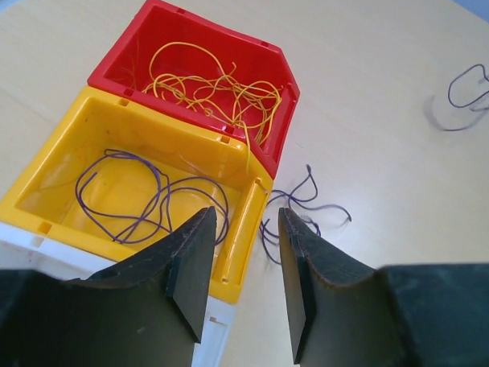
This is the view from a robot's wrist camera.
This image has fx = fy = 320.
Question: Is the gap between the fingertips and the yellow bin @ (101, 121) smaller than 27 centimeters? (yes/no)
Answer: yes

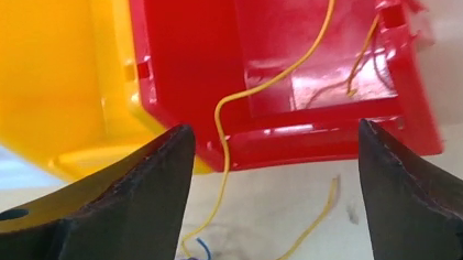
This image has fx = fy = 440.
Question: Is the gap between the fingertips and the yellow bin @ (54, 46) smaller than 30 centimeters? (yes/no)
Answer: yes

